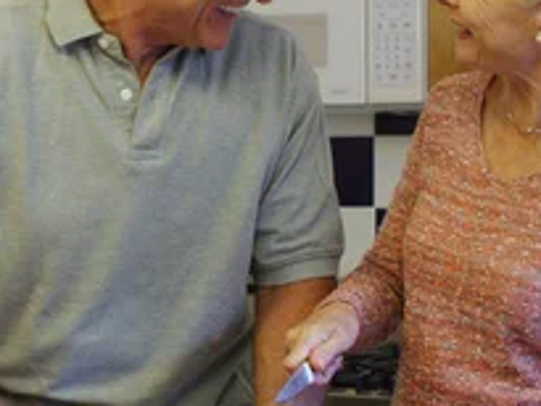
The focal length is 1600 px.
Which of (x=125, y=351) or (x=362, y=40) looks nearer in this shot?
(x=125, y=351)

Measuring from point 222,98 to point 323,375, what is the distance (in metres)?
0.40

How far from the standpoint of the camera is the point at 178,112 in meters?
1.95

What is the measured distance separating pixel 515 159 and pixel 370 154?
1.84 m

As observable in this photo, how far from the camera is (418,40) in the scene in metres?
3.22

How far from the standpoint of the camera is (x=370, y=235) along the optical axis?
144 inches

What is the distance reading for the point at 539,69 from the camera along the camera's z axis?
1.82 meters

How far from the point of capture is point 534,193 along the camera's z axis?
1.75 metres

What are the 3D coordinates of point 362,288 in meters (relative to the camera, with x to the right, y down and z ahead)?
(0.11, 0.10, 1.88)

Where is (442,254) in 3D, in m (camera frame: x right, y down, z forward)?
(0.19, 0.06, 1.78)

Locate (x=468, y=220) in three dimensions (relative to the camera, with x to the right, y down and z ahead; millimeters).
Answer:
(214, 18, 1782)

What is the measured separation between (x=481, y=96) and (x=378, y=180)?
68.7 inches

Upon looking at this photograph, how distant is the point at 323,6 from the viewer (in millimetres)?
3268

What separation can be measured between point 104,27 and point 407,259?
479mm

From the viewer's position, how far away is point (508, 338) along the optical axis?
1.72 metres

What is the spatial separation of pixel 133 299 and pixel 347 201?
5.84 ft

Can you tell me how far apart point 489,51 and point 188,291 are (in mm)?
457

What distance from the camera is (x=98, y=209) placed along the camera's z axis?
1906 millimetres

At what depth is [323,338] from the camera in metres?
1.75

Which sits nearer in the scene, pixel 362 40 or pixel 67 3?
pixel 67 3
